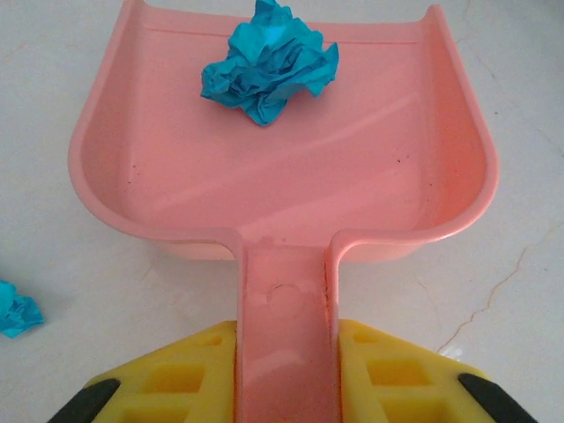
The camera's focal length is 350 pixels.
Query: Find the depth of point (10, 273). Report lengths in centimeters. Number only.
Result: 14.9
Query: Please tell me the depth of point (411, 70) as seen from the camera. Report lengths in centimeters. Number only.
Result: 15.6
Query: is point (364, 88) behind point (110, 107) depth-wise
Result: Yes
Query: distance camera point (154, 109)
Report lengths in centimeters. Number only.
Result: 14.5
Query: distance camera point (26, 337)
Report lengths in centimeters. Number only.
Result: 14.2
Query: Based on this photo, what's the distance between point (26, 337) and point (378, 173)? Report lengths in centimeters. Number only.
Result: 16.0
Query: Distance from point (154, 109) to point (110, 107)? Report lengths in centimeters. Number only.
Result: 2.2
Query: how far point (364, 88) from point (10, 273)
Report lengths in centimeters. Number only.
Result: 17.5
